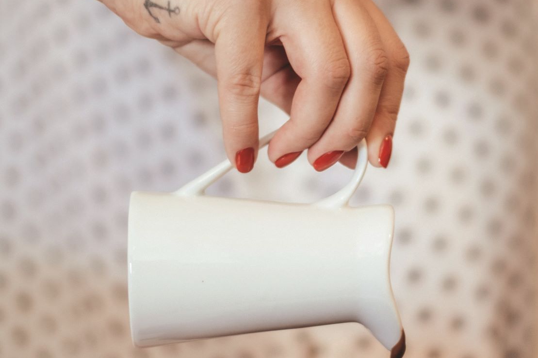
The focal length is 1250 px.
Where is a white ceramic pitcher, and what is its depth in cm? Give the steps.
Location: (256, 263)
Edge pixels: (127, 265), (388, 263)
Span in pixels = sqrt((388 - 127)^2 + (265 - 263)^2) = 261 px
Real span ≈ 12.0 cm
Depth = focal length * real span / span in pixels = 1250 * 12.0 / 261 = 57.5 cm
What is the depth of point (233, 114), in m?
0.600
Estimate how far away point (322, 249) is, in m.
0.576
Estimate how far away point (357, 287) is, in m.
0.579
